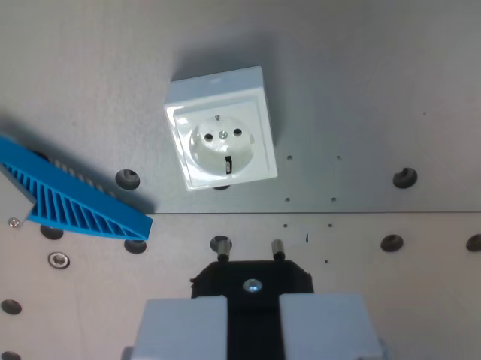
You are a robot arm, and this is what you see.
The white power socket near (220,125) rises 0.053 m from the work surface.
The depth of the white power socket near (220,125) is 0.288 m.
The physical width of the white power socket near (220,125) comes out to 0.059 m.
